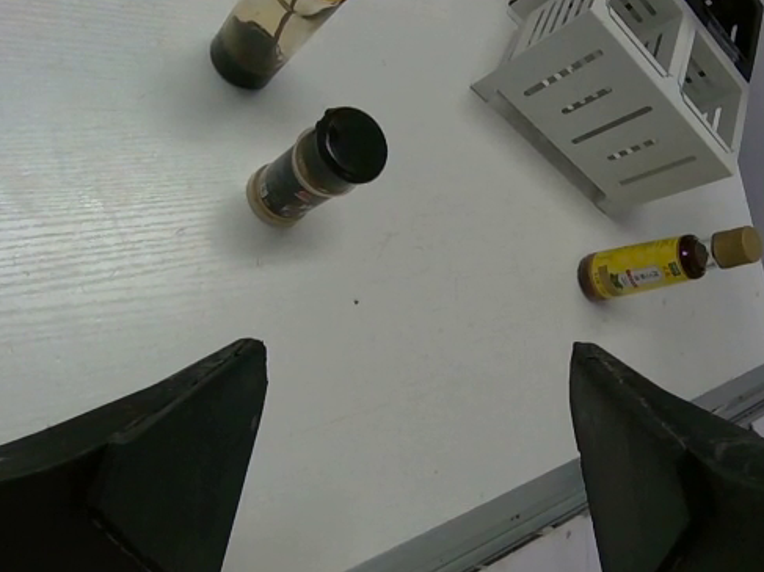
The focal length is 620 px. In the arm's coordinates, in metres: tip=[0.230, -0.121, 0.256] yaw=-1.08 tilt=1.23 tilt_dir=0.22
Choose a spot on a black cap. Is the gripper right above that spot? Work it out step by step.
Black cap: pixel (349, 135)
Where the gripper would land: (160, 402)
Offset right in the picture ≈ 0.050 m
Offset up in the picture ≈ 0.131 m
Picture right, in the arm's axes = (cos(yaw), sin(yaw)) = (cos(-1.08), sin(-1.08)) = (0.471, -0.882)
Picture up, in the arm's axes = (-sin(yaw), cos(yaw)) = (0.882, 0.471)
Move = offset right × picture right + offset up × picture up = 0.050 × (0.471, -0.882) + 0.131 × (0.882, 0.471) = (0.139, 0.018) m
New position = tip + move = (0.230, -0.121) + (0.139, 0.018) = (0.369, -0.103) m
Length of the move = √(0.139² + 0.018²) = 0.140 m
Lined up (within 0.02 m)? 0.140 ≥ 0.02, so no
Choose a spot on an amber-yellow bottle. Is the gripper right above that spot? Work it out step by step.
Amber-yellow bottle: pixel (639, 268)
Where the gripper would land: (160, 402)
Offset right in the picture ≈ 0.344 m
Offset up in the picture ≈ 0.119 m
Picture right, in the arm's axes = (cos(yaw), sin(yaw)) = (cos(-1.08), sin(-1.08)) = (0.471, -0.882)
Picture up, in the arm's axes = (-sin(yaw), cos(yaw)) = (0.882, 0.471)
Move = offset right × picture right + offset up × picture up = 0.344 × (0.471, -0.882) + 0.119 × (0.882, 0.471) = (0.267, -0.247) m
New position = tip + move = (0.230, -0.121) + (0.267, -0.247) = (0.497, -0.368) m
Length of the move = √(0.267² + (-0.247)²) = 0.364 m
Lined up (within 0.02 m)? 0.364 ≥ 0.02, so no
